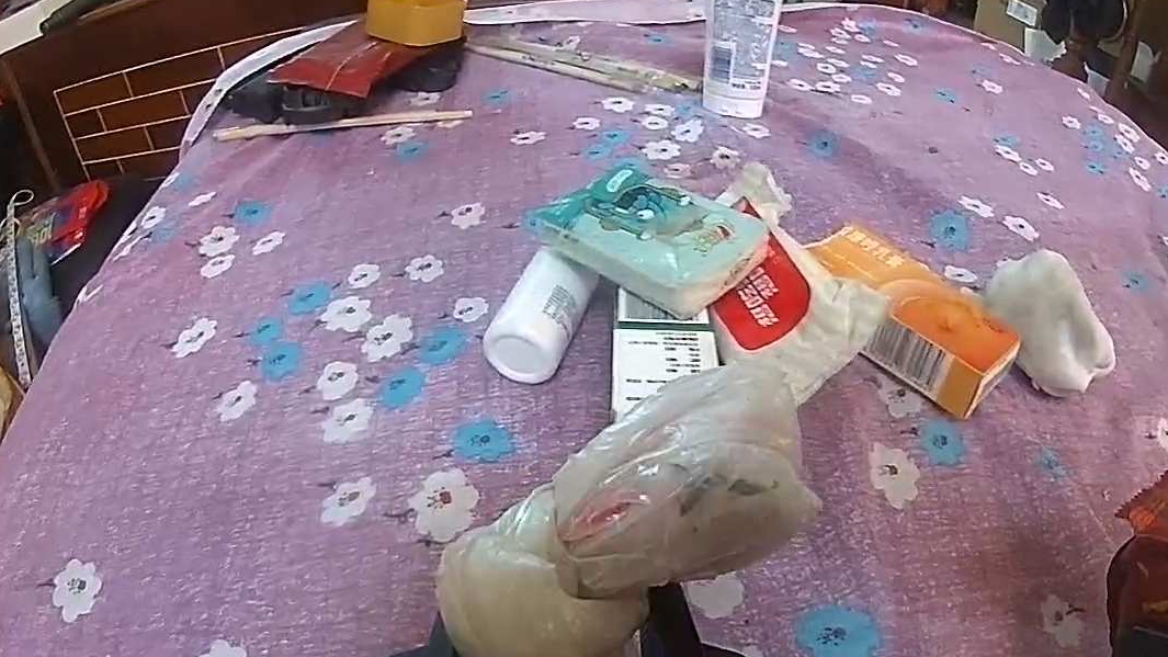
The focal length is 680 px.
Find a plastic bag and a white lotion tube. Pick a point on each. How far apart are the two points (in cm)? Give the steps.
Plastic bag: pixel (681, 490), depth ≈ 9.3 cm
White lotion tube: pixel (529, 338), depth ≈ 24.6 cm
Gap across the image ≈ 5.0 cm
Depth gap = 24.6 - 9.3 = 15.3 cm
Straight-line distance = sqrt(gap across the image^2 + depth gap^2) = sqrt(5.0^2 + 15.3^2) = 16.1 cm
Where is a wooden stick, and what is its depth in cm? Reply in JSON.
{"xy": [426, 114], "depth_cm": 43.1}
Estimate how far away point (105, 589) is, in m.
0.203
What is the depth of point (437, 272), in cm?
31.6
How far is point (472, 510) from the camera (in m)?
0.226
